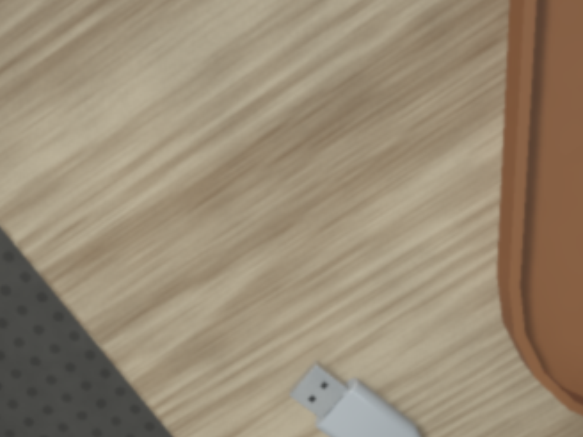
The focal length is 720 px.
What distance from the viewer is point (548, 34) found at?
0.181 metres

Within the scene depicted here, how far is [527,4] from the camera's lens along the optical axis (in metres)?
0.171

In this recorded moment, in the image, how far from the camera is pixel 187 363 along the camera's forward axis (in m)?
0.202

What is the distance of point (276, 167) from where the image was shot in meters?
0.191

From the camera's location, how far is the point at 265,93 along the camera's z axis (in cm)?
18.7

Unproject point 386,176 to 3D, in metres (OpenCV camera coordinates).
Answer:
(0.025, -0.011, 0.191)

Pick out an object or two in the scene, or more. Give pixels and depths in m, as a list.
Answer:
- plug (358,418): 0.197 m

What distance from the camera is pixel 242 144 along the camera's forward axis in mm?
190

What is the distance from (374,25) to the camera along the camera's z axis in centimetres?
18.4

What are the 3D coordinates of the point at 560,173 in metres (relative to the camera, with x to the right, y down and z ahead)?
(0.071, -0.012, 0.188)

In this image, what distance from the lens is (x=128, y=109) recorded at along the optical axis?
0.618ft
